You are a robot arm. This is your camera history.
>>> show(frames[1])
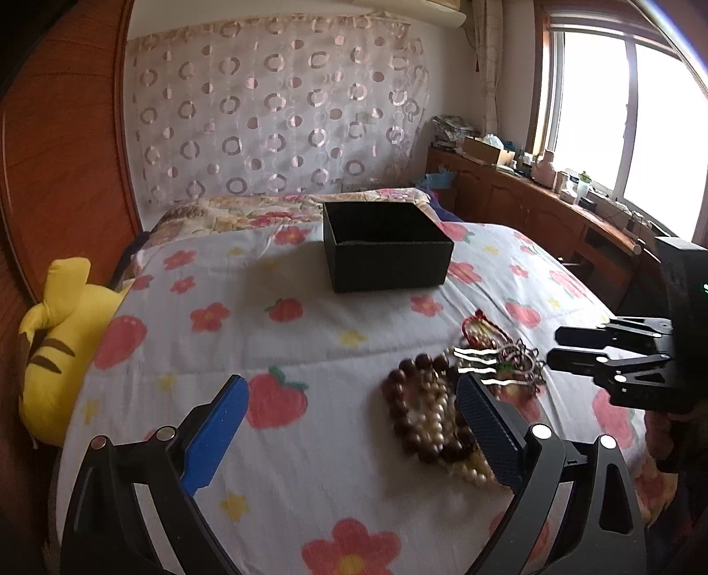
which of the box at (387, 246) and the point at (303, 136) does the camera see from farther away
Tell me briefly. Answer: It would be the point at (303, 136).
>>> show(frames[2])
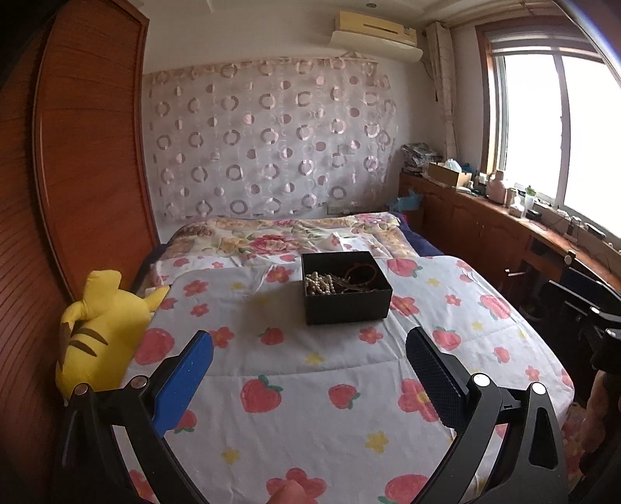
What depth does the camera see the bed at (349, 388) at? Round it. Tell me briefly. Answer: Somewhere near 26 cm.
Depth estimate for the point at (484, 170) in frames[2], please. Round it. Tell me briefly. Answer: The point at (484, 170) in frames[2] sits about 153 cm away.
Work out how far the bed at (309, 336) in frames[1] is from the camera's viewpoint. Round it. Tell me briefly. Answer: Estimated at 24 cm.
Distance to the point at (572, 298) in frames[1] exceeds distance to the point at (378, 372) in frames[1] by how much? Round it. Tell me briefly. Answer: It's 10 cm deeper.
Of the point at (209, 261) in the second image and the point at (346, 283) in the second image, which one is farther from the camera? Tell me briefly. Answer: the point at (209, 261) in the second image
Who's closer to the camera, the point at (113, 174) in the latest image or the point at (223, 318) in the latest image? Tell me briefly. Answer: the point at (223, 318) in the latest image
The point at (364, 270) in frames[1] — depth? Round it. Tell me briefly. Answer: About 27 cm from the camera.
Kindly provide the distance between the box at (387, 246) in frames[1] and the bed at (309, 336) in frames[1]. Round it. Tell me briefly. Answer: 11 cm or so.
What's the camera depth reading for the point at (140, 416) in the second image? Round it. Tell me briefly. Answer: That's 5 cm.
